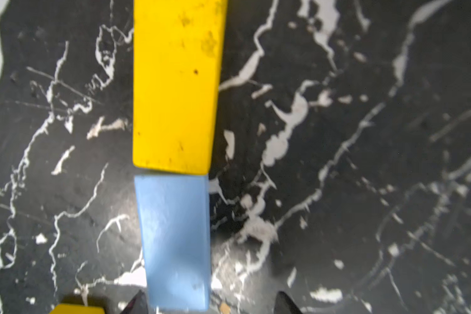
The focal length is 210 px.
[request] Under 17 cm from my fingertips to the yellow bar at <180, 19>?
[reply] Yes
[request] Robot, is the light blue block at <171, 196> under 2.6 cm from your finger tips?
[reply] No
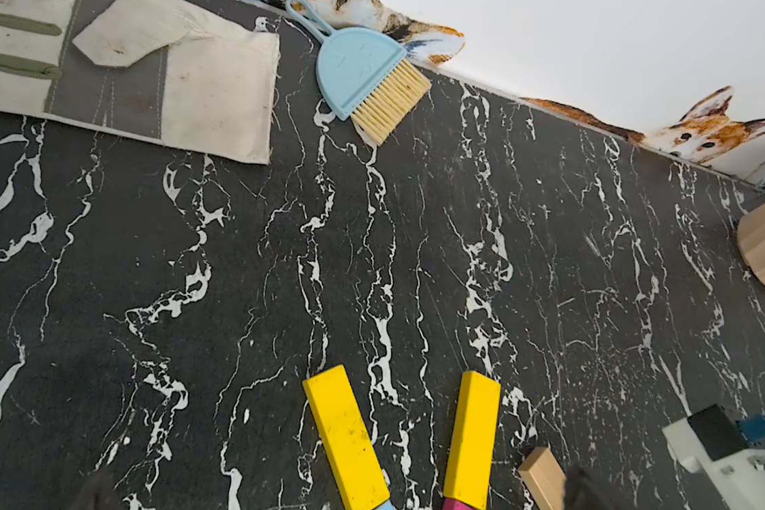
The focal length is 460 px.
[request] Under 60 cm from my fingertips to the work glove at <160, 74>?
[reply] Yes
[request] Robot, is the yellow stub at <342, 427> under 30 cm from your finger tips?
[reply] Yes
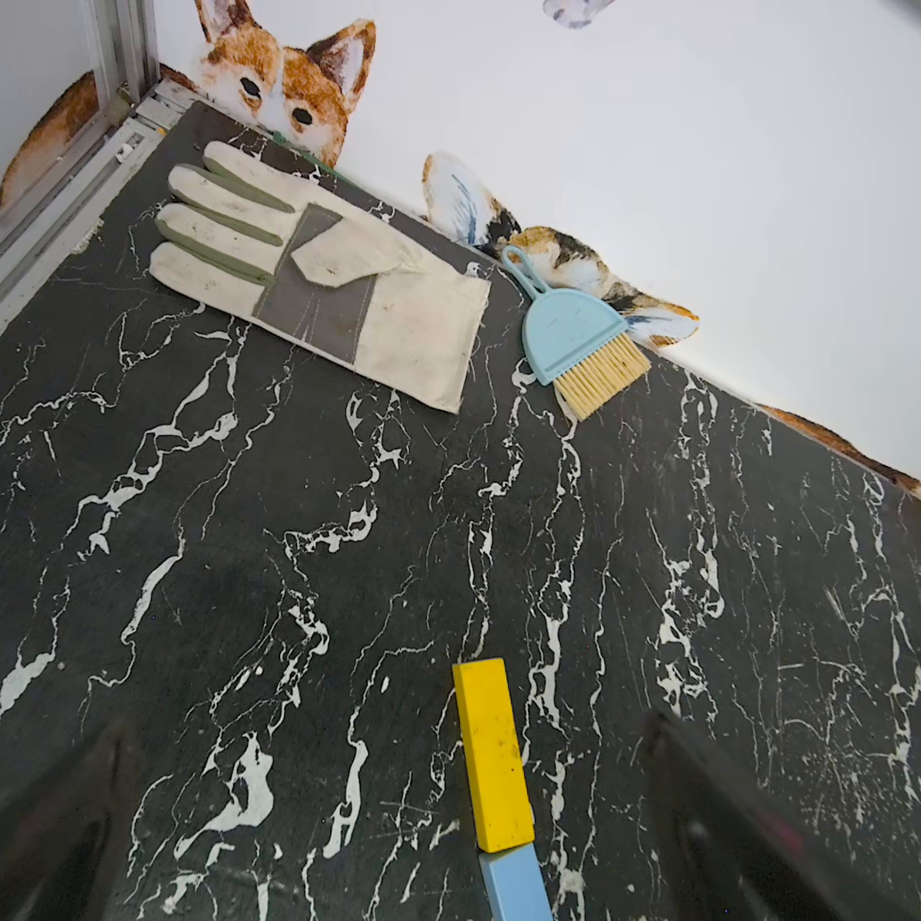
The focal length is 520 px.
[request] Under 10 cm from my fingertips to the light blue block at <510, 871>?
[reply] No
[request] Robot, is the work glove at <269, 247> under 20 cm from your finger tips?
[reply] No
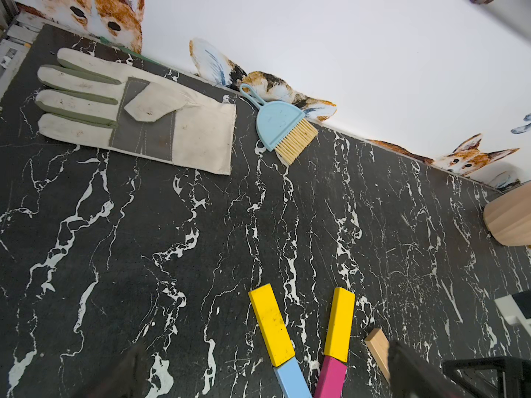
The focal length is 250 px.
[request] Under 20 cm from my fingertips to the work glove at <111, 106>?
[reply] No
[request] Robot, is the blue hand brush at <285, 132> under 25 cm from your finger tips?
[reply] No
